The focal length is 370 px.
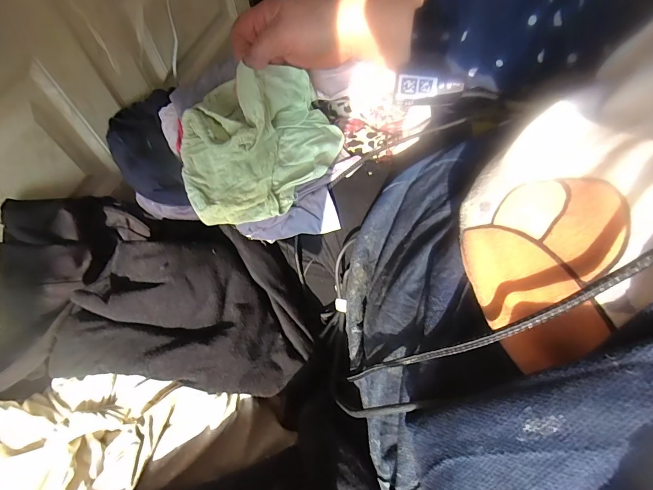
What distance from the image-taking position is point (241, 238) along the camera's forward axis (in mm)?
448

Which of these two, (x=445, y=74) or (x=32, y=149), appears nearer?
(x=445, y=74)

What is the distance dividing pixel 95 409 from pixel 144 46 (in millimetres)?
457

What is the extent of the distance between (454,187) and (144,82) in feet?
1.551

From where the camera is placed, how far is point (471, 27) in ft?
1.114

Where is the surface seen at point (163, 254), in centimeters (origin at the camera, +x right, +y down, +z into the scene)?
(-17.9, 1.1, 40.7)

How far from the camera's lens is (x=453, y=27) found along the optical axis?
34.3 cm

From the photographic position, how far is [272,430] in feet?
1.225

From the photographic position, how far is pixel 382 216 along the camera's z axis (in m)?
0.397

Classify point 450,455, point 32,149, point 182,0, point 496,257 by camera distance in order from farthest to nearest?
point 182,0
point 32,149
point 496,257
point 450,455

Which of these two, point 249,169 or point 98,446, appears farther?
point 249,169

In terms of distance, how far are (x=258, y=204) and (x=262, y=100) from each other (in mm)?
116

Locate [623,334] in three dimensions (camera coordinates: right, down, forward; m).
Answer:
(0.115, 0.035, 0.143)

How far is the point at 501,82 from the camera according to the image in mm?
359

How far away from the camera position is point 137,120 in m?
0.503

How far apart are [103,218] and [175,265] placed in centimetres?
16.1

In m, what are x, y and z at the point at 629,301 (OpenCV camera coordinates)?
(0.124, 0.023, 0.151)

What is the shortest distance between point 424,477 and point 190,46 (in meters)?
0.671

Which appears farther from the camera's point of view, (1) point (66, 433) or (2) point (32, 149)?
(2) point (32, 149)

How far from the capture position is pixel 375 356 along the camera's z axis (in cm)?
29.2

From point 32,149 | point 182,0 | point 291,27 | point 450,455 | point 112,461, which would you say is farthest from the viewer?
point 182,0

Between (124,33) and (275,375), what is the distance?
1.549ft

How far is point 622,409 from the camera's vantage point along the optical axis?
0.127 metres
